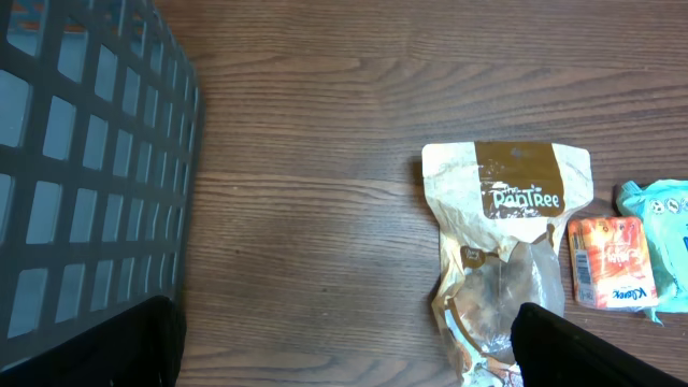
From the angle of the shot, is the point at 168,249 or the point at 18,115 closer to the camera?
the point at 18,115

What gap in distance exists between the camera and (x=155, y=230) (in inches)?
9.75

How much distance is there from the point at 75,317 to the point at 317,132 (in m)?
0.23

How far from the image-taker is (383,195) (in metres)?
0.33

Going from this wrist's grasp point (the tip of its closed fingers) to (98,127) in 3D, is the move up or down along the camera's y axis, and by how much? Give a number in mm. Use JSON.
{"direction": "up", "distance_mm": 68}

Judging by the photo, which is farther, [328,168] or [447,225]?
[328,168]

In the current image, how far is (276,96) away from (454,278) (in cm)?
24.0

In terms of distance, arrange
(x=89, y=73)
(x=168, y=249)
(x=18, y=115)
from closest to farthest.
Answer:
(x=18, y=115)
(x=89, y=73)
(x=168, y=249)

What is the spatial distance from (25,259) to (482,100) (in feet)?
1.15

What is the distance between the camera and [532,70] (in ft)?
1.12

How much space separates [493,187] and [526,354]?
204 mm

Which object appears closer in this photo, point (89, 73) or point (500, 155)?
point (89, 73)

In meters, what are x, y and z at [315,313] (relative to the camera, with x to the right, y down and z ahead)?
(-0.027, 0.108, 0.318)

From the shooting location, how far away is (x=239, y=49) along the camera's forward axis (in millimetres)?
352

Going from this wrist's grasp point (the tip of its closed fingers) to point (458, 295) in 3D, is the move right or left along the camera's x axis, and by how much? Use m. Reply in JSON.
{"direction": "right", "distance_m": 0.096}

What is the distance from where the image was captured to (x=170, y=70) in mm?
251

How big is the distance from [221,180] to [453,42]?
10.44 inches

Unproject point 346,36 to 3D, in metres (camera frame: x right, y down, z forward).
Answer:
(0.001, -0.160, 0.351)

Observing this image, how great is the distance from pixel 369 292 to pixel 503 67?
0.26m

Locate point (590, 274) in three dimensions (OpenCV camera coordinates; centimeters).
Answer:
(20.5, 6.7, 28.9)

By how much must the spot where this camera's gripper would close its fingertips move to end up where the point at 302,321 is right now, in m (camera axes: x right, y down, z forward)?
(-0.038, 0.082, 0.222)

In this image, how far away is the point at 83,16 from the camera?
0.16m

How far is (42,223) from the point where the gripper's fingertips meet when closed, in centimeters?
13.6

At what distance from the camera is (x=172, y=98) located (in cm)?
25.8

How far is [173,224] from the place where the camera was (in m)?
0.28

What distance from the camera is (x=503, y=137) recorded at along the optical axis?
33.3 centimetres

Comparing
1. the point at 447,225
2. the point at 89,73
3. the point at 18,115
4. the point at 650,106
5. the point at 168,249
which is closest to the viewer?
the point at 18,115
